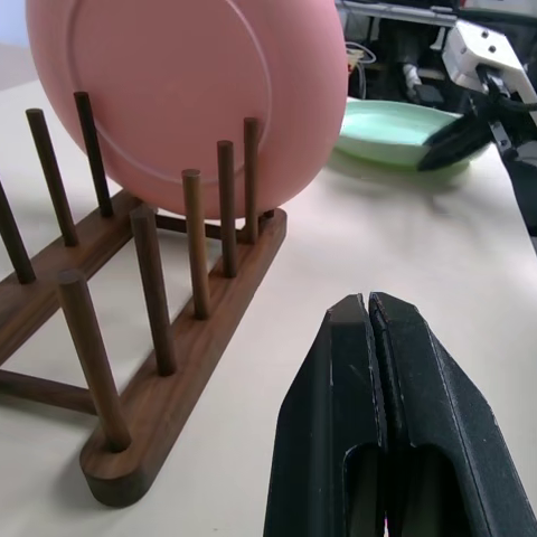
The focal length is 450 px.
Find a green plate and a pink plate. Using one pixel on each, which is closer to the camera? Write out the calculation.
Green plate: at (384, 125), depth ≈ 55.6 cm
Pink plate: at (175, 72), depth ≈ 24.1 cm
Comparison: 24.1 < 55.6
Answer: pink plate
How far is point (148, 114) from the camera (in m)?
0.258
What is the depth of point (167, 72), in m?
0.242
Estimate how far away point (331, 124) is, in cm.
25.8
